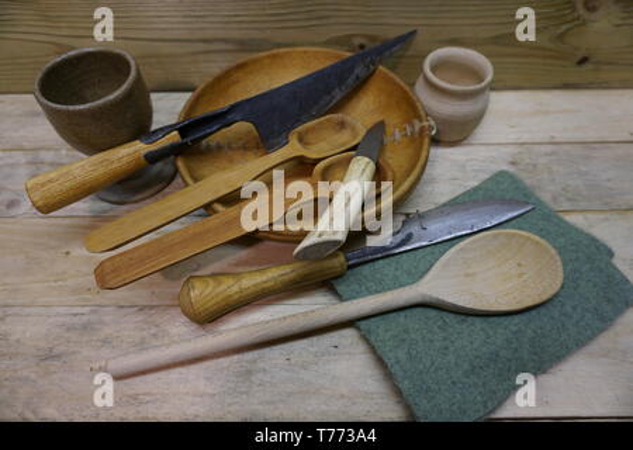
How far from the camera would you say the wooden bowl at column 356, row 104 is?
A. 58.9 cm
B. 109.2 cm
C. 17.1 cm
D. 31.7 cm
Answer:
A
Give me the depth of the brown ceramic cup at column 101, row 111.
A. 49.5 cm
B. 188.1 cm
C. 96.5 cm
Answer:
A
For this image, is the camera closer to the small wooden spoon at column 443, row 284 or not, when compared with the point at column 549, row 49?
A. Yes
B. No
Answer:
A
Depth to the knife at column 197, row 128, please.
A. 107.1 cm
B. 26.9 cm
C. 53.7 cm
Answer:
C
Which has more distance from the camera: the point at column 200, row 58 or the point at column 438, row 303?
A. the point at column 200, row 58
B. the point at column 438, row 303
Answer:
A
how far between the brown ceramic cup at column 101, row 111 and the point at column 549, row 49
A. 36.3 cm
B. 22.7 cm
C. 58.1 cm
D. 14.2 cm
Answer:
A
